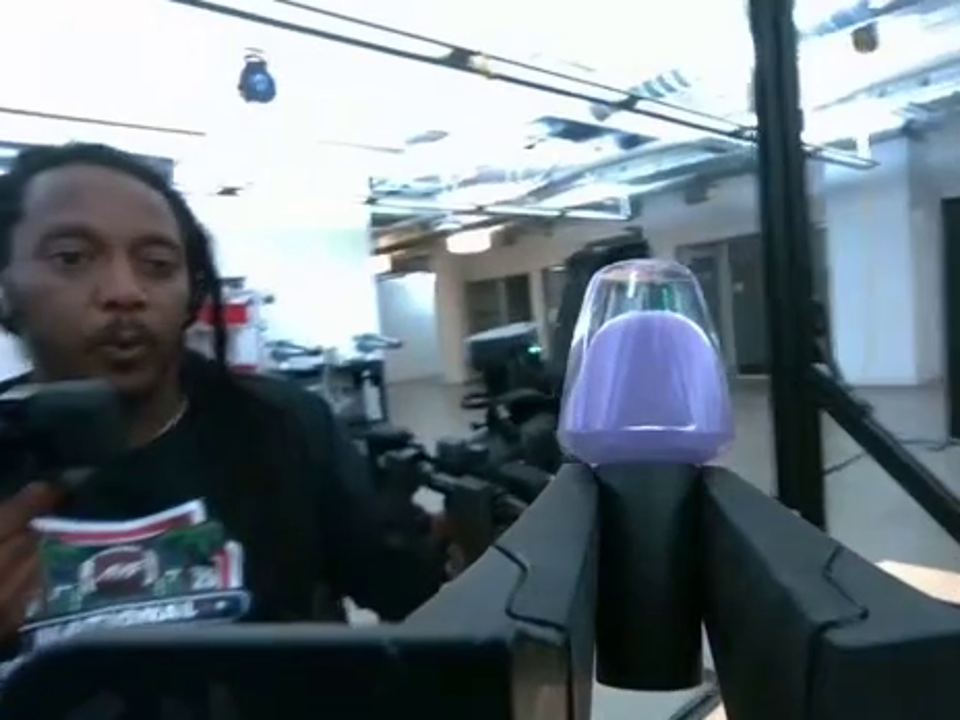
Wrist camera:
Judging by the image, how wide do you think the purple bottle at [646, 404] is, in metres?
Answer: I'd say 0.024 m.
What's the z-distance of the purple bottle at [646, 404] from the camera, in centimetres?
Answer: About 9.7 cm from the camera.
